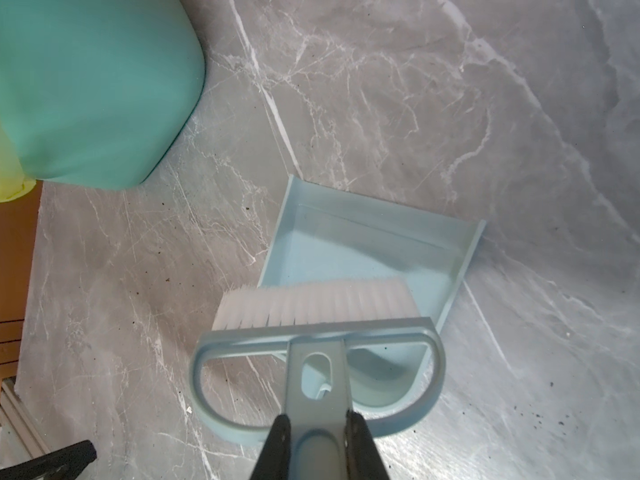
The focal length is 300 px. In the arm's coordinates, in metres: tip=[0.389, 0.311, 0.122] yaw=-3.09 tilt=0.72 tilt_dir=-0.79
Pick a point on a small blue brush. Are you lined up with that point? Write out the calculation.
Small blue brush: pixel (318, 341)
Going straight down, the gripper lands at: (400, 353)
Gap right in the image ≈ -0.006 m
Gap up in the image ≈ 0.023 m
Image right, in the arm's axes = (cos(yaw), sin(yaw)) = (cos(-3.09), sin(-3.09)) = (-0.999, -0.052)
Image up, in the arm's axes = (-sin(yaw), cos(yaw)) = (0.052, -0.999)
Move = gap right × image right + gap up × image up = -0.006 × (-0.999, -0.052) + 0.023 × (0.052, -0.999) = (0.007, -0.023) m
Target = tip + move = (0.389, 0.311) + (0.007, -0.023) = (0.396, 0.288) m
Length of the move = √(0.007² + (-0.023)²) = 0.024 m
Lined up (within 0.02 m)? 0.024 ≥ 0.02, so no
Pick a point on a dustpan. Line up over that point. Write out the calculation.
Dustpan: pixel (363, 250)
Going straight down, the gripper lands at: (400, 353)
Gap right in the image ≈ -0.024 m
Gap up in the image ≈ 0.061 m
Image right, in the arm's axes = (cos(yaw), sin(yaw)) = (cos(-3.09), sin(-3.09)) = (-0.999, -0.052)
Image up, in the arm's axes = (-sin(yaw), cos(yaw)) = (0.052, -0.999)
Move = gap right × image right + gap up × image up = -0.024 × (-0.999, -0.052) + 0.061 × (0.052, -0.999) = (0.027, -0.060) m
Target = tip + move = (0.389, 0.311) + (0.027, -0.060) = (0.416, 0.251) m
Length of the move = √(0.027² + (-0.060)²) = 0.066 m
Lined up to begin with (within 0.02 m)? 0.066 ≥ 0.02, so no
